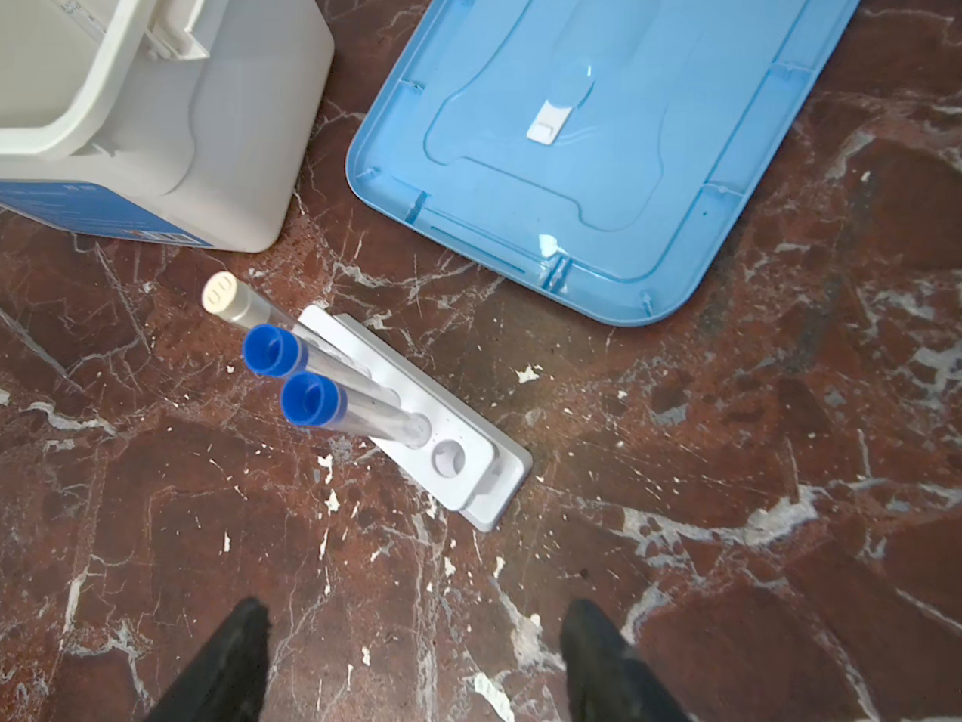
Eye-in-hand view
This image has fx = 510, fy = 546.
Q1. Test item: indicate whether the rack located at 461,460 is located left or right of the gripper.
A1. Looks like right.

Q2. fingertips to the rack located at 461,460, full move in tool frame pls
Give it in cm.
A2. Move 2.9 centimeters right, 8.5 centimeters down and 14.2 centimeters forward.

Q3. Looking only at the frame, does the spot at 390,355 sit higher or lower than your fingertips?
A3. The spot at 390,355 is higher in the frame.

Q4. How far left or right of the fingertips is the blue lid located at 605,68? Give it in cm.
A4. Maybe 13.0 centimeters right.

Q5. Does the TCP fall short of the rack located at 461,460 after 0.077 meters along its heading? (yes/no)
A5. yes

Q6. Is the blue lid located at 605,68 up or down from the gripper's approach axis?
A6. Move the gripper up.

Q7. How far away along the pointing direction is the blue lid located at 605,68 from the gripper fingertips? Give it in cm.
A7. The blue lid located at 605,68: 29.9 centimeters.

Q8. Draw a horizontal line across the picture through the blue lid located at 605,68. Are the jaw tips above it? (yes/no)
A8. No.

